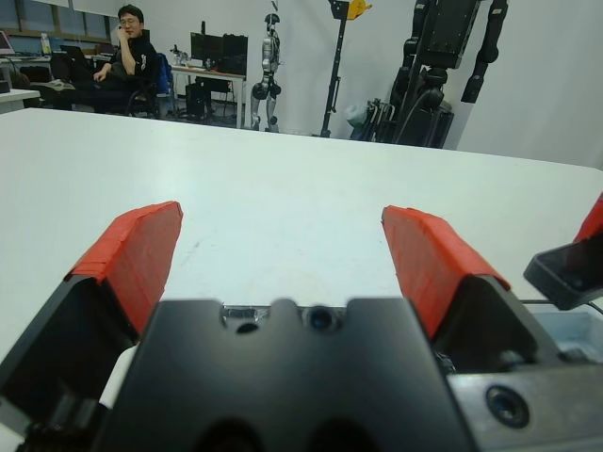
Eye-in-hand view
Compare the depth of the spot at 214,147 and the spot at 86,193. Which is farther? Reply in plain English.

That would be the spot at 214,147.

Compare the depth of the spot at 436,40 and the spot at 220,43. Which is farther? Reply in plain English.

That would be the spot at 220,43.

Compare the depth of the spot at 248,256 and the spot at 462,32. Which is farther? Reply in plain English.

That would be the spot at 462,32.

